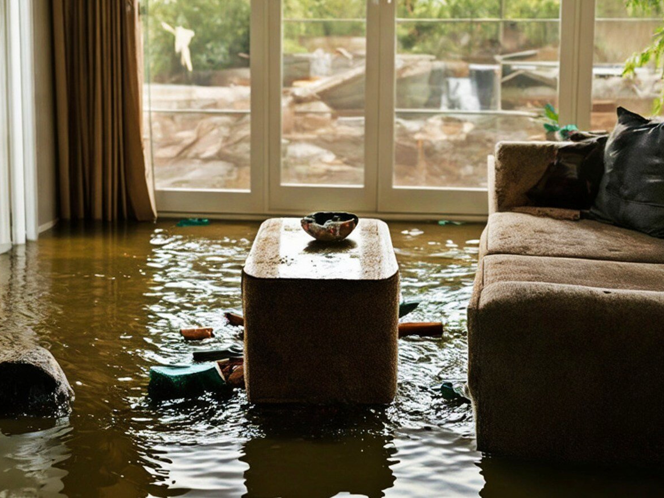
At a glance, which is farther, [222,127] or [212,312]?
[222,127]

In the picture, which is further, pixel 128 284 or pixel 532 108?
pixel 532 108

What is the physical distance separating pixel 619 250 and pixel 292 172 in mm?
3075

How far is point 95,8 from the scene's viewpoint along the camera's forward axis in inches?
230

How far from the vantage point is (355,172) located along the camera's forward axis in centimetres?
612

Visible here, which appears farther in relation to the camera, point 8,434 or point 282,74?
point 282,74

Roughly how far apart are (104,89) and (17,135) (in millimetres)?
833

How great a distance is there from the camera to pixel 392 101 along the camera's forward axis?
599cm

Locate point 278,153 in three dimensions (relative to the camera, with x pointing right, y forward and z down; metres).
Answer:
(-0.33, 6.11, -0.58)

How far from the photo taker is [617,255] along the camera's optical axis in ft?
10.9

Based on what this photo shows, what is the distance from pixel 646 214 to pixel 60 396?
2134 millimetres

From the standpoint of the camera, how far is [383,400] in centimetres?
293

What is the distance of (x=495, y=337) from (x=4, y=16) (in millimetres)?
3567

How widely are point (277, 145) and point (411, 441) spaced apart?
364 centimetres

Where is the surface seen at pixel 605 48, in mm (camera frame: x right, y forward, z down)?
(1582, 5864, -1164)

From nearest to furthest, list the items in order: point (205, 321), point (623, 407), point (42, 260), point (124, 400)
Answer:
point (623, 407) < point (124, 400) < point (205, 321) < point (42, 260)

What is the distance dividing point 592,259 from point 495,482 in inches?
43.3

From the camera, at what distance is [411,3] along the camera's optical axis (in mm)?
5910

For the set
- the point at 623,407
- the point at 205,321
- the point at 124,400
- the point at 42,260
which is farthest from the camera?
the point at 42,260

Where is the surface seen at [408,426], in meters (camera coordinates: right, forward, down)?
(0.21, 2.78, 0.49)

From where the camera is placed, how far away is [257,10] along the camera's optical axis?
595cm

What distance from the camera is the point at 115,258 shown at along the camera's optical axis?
4983mm

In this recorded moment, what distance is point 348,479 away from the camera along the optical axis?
8.00 ft
